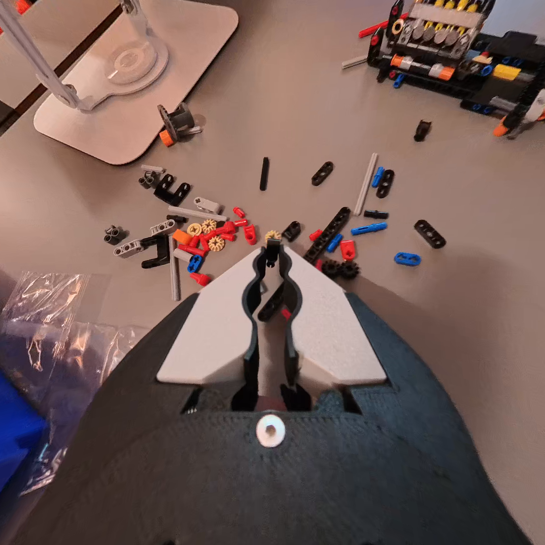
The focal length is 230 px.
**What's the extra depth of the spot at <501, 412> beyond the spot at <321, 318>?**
Roughly 46mm farther from the camera.

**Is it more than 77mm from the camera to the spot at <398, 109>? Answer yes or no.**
yes

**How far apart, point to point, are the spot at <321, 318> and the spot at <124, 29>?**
Just about 418mm.

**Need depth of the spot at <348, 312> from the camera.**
That's 85mm.

